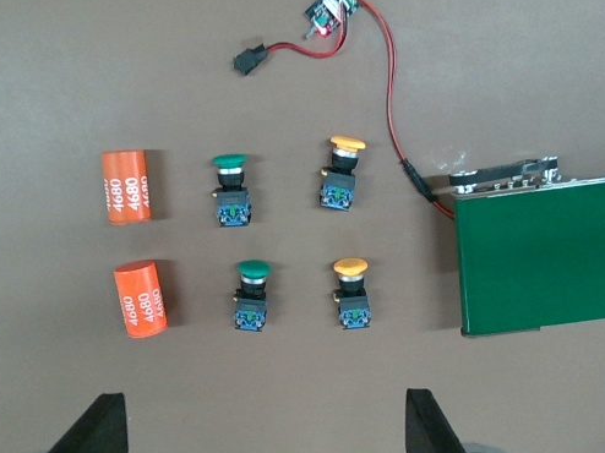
If a detector's box for the green-capped button seen at <252, 269> landed squarely on the orange cylinder seen at <125, 174>, is the box displaced to the left or right of where it belongs? -> left
If I tell a helper to swap the green-capped button seen at <252, 269> with the orange cylinder seen at <125, 174>, in which direction would they carry the orange cylinder seen at <125, 174> across the image, left or right? -> right
If a waterline drawn on the image rose steadily from its bottom edge, which of the orange cylinder seen at <125, 174> or the green-capped button seen at <252, 269> would it reach first? -> the green-capped button
